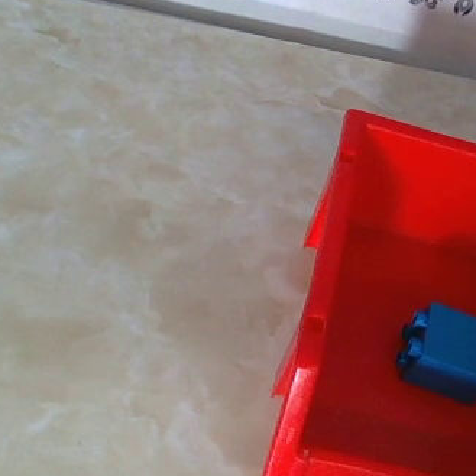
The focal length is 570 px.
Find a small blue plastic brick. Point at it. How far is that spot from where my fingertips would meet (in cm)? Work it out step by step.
Where the fingertips would meet: pixel (264, 436), depth ≈ 9.4 cm
Small blue plastic brick: pixel (450, 355), depth ≈ 27.0 cm
Forward = object depth − fingertip depth = 27.0 − 9.4 = 17.6 cm
Right of the fingertips ≈ 9.0 cm
Down from the fingertips ≈ 2.6 cm
Distance = √(forward² + right² + down²) = √(17.6² + 9.0² + 2.6²) = 19.9 cm
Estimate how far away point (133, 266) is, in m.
0.310
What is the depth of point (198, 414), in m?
0.271
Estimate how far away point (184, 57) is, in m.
0.412
